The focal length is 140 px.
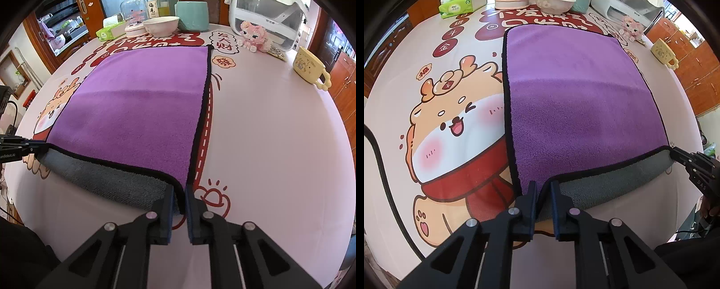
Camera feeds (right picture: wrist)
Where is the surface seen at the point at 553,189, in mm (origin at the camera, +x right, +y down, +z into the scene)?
(10, 30, 103)

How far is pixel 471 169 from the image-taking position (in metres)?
0.129

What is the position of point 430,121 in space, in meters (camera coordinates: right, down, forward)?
(-0.143, -0.037, 0.130)

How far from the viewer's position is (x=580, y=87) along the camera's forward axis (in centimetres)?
16.8

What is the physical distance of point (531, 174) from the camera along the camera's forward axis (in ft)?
0.436

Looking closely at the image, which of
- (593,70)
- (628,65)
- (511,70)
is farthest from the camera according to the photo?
(628,65)

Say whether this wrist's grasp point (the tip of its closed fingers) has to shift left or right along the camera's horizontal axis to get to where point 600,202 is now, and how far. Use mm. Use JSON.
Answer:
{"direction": "right", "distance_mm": 67}

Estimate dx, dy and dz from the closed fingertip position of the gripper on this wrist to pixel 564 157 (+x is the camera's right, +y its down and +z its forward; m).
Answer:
(0.025, -0.028, 0.011)

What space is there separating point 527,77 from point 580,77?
0.253 feet

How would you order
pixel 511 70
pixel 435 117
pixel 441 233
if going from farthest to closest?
pixel 511 70, pixel 435 117, pixel 441 233

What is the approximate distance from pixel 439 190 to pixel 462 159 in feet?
0.158

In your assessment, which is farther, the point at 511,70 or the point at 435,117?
the point at 511,70

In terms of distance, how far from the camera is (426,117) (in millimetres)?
130

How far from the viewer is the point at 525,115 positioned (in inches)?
5.75

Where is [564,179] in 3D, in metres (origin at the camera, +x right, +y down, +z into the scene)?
(0.023, 0.028, 0.133)

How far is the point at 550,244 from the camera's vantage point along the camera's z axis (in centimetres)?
12.5

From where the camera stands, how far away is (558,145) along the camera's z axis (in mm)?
144

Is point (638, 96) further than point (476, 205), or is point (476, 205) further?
point (638, 96)

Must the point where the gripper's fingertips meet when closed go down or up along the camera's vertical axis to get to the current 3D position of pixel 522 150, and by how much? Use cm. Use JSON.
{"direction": "up", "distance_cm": 3.5}

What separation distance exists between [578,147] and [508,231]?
114mm

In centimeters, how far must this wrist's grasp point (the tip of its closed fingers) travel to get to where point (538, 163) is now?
2.3

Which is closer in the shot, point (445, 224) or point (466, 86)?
point (445, 224)

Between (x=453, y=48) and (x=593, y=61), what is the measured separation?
0.849ft

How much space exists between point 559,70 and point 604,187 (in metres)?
0.162

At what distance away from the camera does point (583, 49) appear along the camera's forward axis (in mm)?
192

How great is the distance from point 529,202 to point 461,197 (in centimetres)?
8.4

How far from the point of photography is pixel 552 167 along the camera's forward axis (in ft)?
0.452
